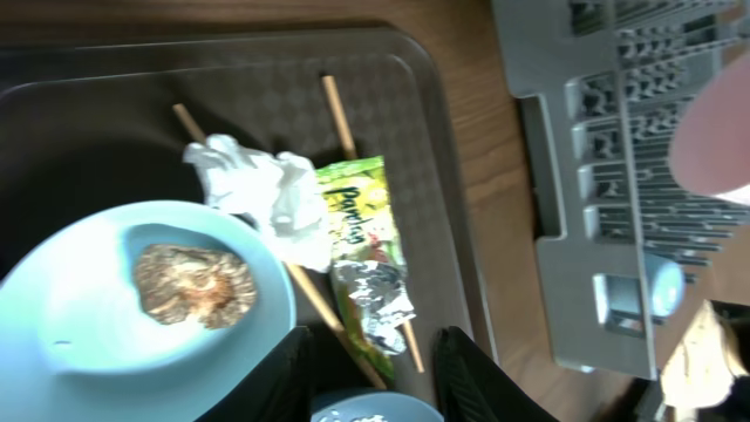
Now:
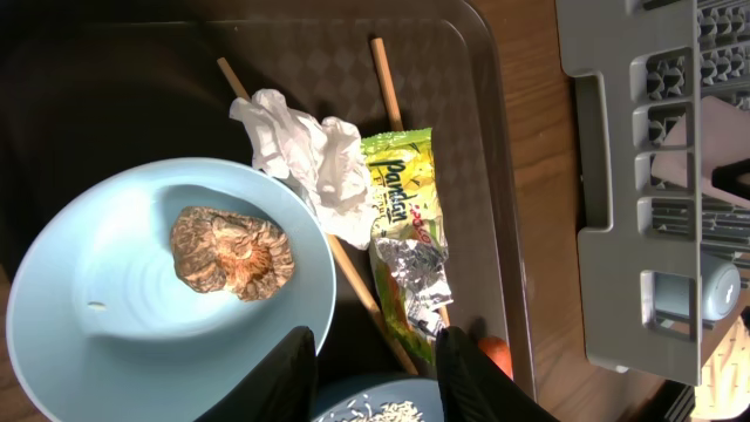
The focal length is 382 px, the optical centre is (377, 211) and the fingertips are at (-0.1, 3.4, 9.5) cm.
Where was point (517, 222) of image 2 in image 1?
[473, 236]
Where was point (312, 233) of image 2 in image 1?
[269, 263]
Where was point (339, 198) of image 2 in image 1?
[293, 228]
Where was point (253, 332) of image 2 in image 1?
[220, 358]
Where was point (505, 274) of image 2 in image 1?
[466, 286]
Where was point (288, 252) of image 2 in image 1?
[250, 280]
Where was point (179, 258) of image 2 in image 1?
[143, 293]
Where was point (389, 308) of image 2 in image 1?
[351, 327]
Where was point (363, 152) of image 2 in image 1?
[319, 182]
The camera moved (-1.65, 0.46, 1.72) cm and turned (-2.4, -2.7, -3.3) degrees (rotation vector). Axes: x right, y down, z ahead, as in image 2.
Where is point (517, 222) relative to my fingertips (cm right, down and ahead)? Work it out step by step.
Match in image 1: (473, 236)
Lens distortion: small
Corrected for the turn = (473, 236) rotated by (2.4, 2.7, 3.3) degrees = (491, 226)
Shift in x = 491 - 517 = -26 px
Pixels from centre = 491 - 377 = 114 px
Depth = (focal length * move right - pixels from centre * move ahead) / shift = (382 * (-1.65) - 114 * 1.72) / (-26) = (-630.3 - 196.08) / (-26) = -826.38 / (-26) = 31.8 cm
Right of the camera = (x - centre x) * depth / focal length = (517 - 377) * 31.8 / 382 = 11.7 cm
Down from the camera = (y - centre y) * depth / focal length = (222 - 211) * 31.8 / 382 = 0.9 cm
Offset = (right, down, depth) - fingertips = (11.7, 0.9, 31.8) - (-0.1, 3.4, 9.5) = (11.8, -2.5, 22.3) cm
Between the fingers? no
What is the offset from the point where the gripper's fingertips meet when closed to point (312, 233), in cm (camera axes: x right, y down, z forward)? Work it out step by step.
Match in image 1: (269, 263)
Lens distortion: small
Corrected for the turn = (269, 263) rotated by (2.4, 2.7, 3.3) degrees = (286, 241)
Shift in x = 286 - 312 = -26 px
Pixels from centre = 286 - 377 = -91 px
Depth = (focal length * move right - pixels from centre * move ahead) / shift = (382 * (-1.65) - (-91) * 1.72) / (-26) = (-630.3 - (-156.52)) / (-26) = -473.78 / (-26) = 18.2 cm
Right of the camera = (x - centre x) * depth / focal length = (312 - 377) * 18.2 / 382 = -3.1 cm
Down from the camera = (y - centre y) * depth / focal length = (233 - 211) * 18.2 / 382 = 1.0 cm
Offset = (right, down, depth) - fingertips = (-3.1, 1.0, 18.2) - (-0.1, 3.4, 9.5) = (-3.0, -2.4, 8.7) cm
Between the fingers? no
